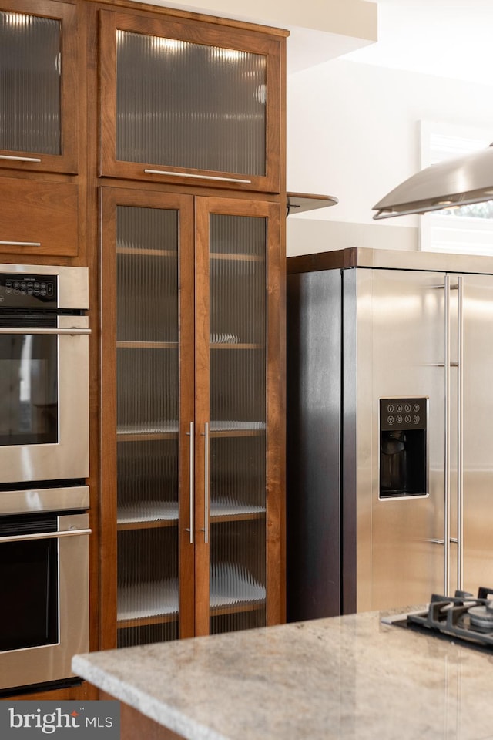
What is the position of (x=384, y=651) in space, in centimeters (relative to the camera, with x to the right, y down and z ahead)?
(25, 50, 155)

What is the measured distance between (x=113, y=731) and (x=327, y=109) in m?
2.73

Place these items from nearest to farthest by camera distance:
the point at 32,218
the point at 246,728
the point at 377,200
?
the point at 246,728 < the point at 32,218 < the point at 377,200

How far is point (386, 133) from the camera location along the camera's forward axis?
403 centimetres

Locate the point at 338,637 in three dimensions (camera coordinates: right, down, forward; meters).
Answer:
(0.17, 0.51, 1.64)

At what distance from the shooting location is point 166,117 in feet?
9.35

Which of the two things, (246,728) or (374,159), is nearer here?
(246,728)

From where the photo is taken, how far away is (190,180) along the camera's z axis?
289cm

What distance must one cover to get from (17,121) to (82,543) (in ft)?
4.28

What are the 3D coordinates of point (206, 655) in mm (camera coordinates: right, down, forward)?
(-71, 500, 1521)

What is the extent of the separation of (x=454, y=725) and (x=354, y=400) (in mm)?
1808

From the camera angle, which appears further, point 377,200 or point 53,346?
point 377,200

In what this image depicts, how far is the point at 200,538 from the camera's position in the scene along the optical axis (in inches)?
114

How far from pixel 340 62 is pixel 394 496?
2.00 meters

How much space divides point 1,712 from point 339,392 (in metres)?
1.48

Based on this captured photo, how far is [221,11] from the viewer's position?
286 cm

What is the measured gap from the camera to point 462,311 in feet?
10.4

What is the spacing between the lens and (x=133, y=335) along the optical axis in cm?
281

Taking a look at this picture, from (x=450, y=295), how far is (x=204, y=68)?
1177 mm

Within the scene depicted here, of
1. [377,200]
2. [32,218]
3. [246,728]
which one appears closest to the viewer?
[246,728]

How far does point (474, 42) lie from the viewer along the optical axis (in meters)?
3.66

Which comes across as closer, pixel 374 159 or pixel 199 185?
pixel 199 185

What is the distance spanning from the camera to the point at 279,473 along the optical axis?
3051 millimetres
